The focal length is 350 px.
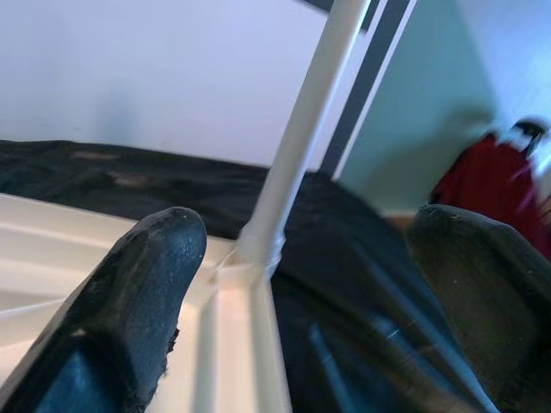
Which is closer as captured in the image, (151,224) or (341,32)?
(151,224)

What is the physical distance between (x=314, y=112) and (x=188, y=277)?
27.2cm

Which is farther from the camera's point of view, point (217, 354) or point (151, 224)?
point (217, 354)

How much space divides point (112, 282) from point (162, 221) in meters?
0.023

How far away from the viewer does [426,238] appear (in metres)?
0.091

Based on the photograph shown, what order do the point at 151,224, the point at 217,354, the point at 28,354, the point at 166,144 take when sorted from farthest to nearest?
1. the point at 166,144
2. the point at 217,354
3. the point at 151,224
4. the point at 28,354

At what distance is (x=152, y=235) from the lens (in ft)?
0.239

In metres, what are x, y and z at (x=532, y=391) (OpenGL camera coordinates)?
(0.045, -0.033, -0.061)

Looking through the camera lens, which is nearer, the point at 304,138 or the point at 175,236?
the point at 175,236

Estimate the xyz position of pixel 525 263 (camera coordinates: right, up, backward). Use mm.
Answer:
(46, -11, -64)

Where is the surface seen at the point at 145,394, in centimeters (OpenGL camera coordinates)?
(-2.6, -3.6, -6.6)

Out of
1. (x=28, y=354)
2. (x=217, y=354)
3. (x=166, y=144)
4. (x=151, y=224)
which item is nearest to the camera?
(x=28, y=354)

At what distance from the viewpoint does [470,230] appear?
7.5 cm

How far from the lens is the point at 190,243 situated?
89 millimetres

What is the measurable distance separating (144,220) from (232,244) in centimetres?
32.5

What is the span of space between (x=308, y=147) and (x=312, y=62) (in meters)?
0.080

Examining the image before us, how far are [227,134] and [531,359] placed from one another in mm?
753

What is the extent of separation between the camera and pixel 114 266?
64 mm

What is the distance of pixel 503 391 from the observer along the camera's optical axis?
6.6cm

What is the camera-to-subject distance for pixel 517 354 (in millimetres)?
63

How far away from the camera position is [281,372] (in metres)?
0.267

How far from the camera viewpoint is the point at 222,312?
0.321 metres

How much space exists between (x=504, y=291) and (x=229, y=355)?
0.828 feet
